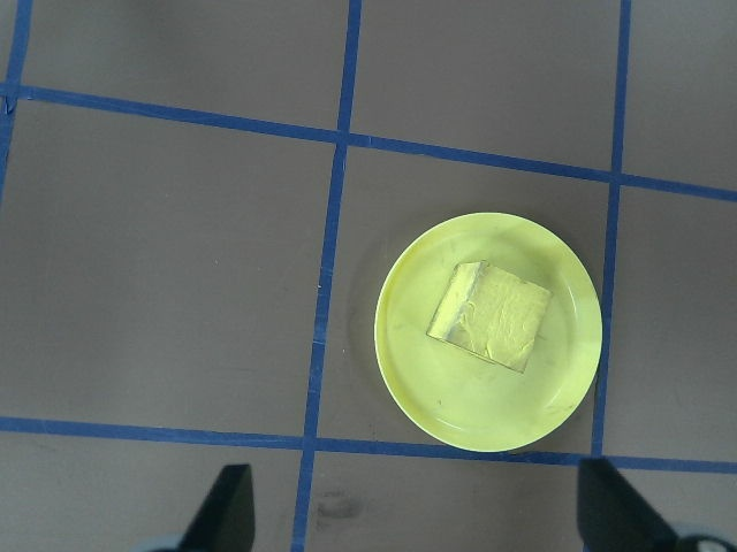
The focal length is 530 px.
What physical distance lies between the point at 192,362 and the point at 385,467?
16.6cm

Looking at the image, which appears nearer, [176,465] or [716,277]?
[176,465]

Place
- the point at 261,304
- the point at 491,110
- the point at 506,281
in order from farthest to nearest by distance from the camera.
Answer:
the point at 491,110, the point at 261,304, the point at 506,281

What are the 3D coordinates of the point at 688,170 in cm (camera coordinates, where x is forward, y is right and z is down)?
(46.3, 27.5, -9.1)

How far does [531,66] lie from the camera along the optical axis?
17.45 inches

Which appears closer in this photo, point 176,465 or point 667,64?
point 176,465

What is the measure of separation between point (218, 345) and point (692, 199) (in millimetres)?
416

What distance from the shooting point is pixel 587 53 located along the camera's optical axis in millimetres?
452

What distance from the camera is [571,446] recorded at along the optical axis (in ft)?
1.432

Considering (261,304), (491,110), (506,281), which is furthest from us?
(491,110)

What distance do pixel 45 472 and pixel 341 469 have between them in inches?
8.25

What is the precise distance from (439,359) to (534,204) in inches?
5.94

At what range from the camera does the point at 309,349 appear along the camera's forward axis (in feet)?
1.331

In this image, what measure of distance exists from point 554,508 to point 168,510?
300 millimetres

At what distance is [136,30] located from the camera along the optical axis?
0.394 meters

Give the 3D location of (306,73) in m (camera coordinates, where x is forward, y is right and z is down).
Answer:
(0.413, -0.051, -0.157)

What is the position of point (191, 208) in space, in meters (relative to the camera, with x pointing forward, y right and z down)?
(0.396, -0.135, -0.050)

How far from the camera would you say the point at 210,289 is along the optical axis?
39.6 centimetres

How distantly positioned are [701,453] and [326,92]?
0.437 m

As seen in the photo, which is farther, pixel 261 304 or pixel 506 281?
pixel 261 304

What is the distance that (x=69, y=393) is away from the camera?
0.378 m

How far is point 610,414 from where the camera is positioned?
443 mm

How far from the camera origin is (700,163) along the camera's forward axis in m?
0.466
